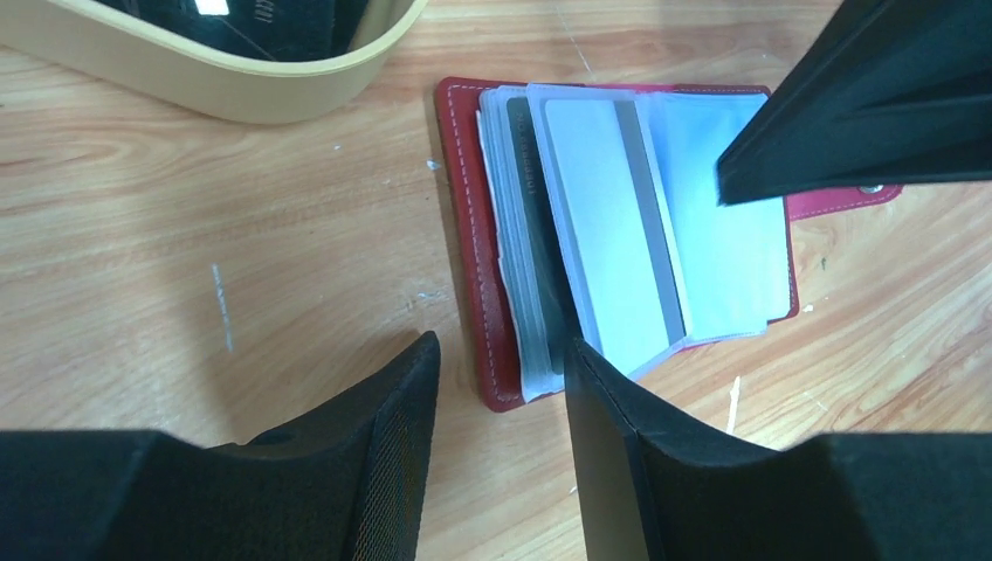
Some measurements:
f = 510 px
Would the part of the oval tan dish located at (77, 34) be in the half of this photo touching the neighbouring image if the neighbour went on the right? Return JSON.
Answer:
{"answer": "no"}
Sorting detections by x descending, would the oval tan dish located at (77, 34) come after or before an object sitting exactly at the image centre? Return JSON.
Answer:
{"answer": "after"}
